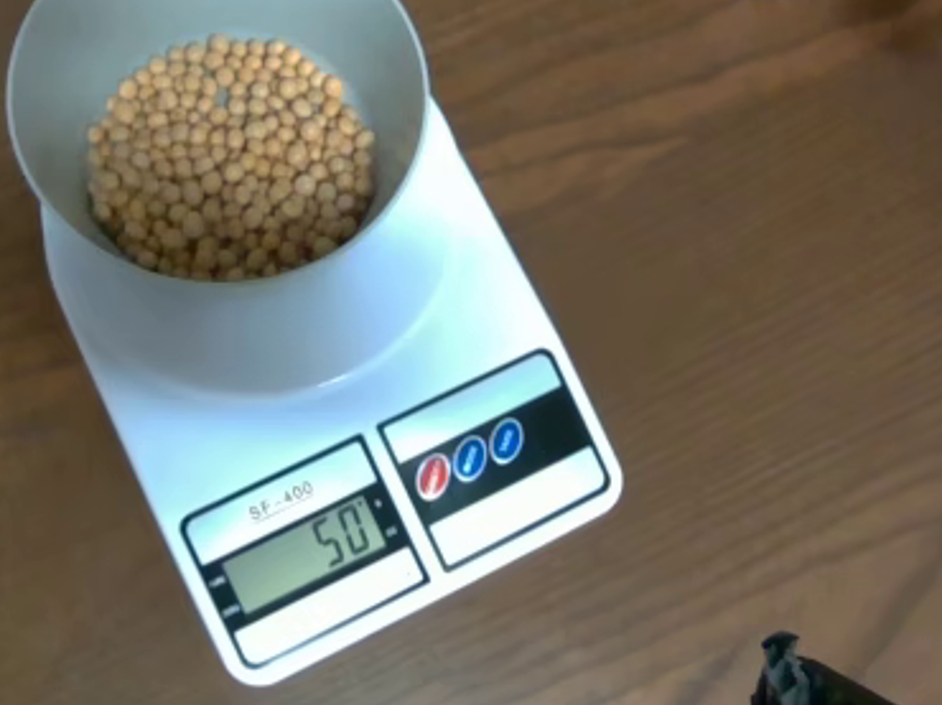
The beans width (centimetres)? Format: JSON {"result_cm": 9.3}
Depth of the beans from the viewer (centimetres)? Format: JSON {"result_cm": 27.0}
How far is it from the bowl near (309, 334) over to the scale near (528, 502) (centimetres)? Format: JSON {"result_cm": 9.6}
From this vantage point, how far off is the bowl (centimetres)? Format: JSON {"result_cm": 26.9}
